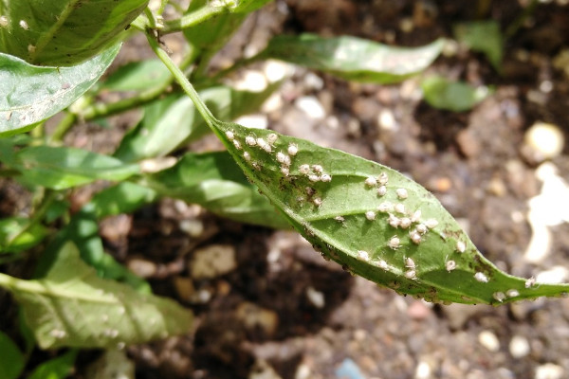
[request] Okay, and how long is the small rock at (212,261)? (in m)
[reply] 0.014 meters
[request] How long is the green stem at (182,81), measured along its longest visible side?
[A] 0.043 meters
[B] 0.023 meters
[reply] [B]
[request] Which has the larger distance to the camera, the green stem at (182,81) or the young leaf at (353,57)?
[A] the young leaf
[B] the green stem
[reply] [A]
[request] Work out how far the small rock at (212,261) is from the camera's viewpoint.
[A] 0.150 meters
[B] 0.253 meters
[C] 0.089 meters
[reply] [B]
